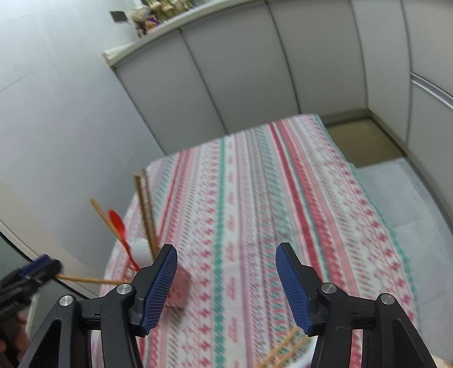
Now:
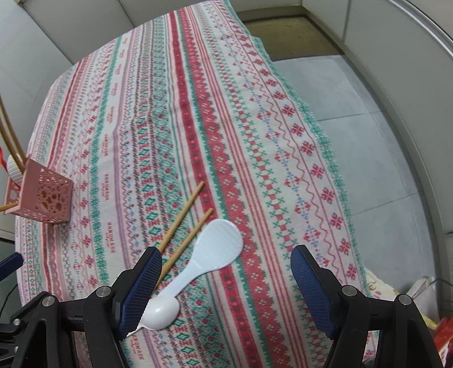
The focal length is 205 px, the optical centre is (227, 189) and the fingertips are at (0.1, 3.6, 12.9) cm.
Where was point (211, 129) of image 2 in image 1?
[329, 252]
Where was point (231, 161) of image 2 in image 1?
[344, 278]
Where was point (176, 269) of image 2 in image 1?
[295, 357]
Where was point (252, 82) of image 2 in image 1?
[356, 212]
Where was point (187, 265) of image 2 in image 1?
[304, 353]
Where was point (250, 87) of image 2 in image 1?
[355, 217]
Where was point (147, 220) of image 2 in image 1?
[274, 320]
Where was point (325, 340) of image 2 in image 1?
out of view
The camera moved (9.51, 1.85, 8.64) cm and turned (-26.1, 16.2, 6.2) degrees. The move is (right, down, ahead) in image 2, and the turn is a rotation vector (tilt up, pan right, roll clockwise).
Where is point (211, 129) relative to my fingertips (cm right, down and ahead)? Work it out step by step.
Same point in image 1: (329, 252)
Lens distortion: too large to triangulate
Estimated depth ≈ 24.9 cm
Right of the camera ≈ -2.0 cm
Down from the camera ≈ -7.5 cm
Offset = (right, down, depth) - fingertips = (-2.0, -7.5, 24.9) - (0.1, 3.6, 12.9) = (-2.1, -11.1, 12.0) cm
Would closing now pinch that exact spot? no
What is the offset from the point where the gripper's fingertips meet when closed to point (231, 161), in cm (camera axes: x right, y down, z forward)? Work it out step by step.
Same point in image 1: (344, 278)
Lens distortion: too large to triangulate
Estimated depth ≈ 23.2 cm
Right of the camera = (x - centre x) · depth / focal length = (231 - 227) · 23.2 / 205 = 0.5 cm
Down from the camera = (y - centre y) · depth / focal length = (161 - 189) · 23.2 / 205 = -3.2 cm
Offset = (right, down, depth) - fingertips = (0.5, -3.2, 23.2) - (0.1, 3.6, 12.9) = (0.4, -6.8, 10.3) cm
Would closing now pinch that exact spot? no
